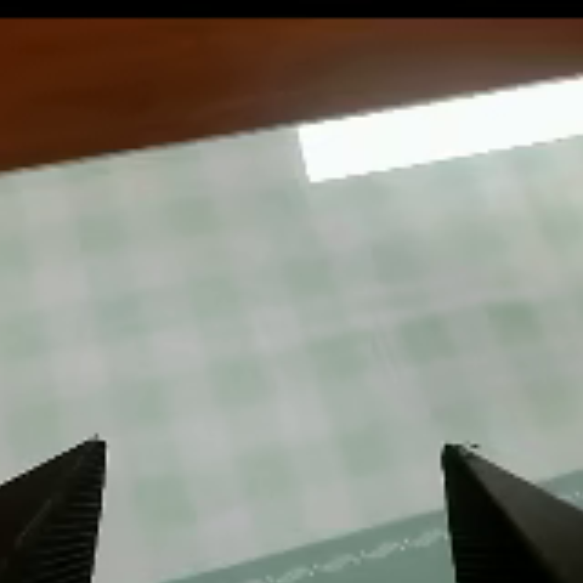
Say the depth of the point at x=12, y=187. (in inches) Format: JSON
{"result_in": 28.6}

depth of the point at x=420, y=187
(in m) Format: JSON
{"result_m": 0.769}

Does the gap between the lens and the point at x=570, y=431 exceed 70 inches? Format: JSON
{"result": false}

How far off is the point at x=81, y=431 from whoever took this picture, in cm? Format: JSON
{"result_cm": 63.0}

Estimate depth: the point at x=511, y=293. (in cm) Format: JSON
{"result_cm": 72.7}

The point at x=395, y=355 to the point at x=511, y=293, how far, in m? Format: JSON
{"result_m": 0.118}

